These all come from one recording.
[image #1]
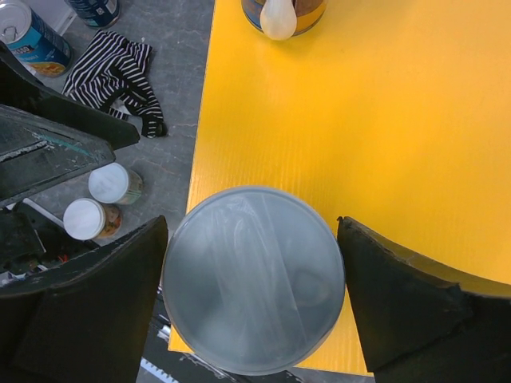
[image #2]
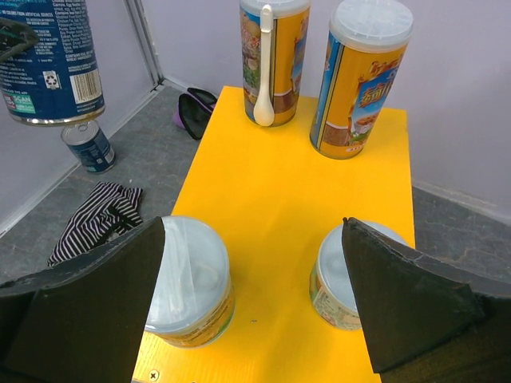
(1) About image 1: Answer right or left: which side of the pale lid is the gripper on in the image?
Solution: right
